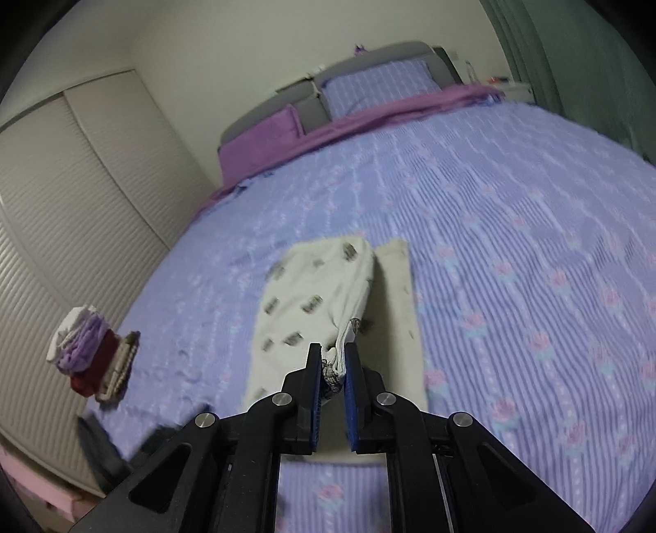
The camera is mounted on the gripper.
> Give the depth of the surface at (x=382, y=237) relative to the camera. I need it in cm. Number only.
32.6
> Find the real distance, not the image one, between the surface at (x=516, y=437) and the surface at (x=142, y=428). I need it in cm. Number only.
54.4
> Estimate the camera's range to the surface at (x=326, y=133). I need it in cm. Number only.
93.4
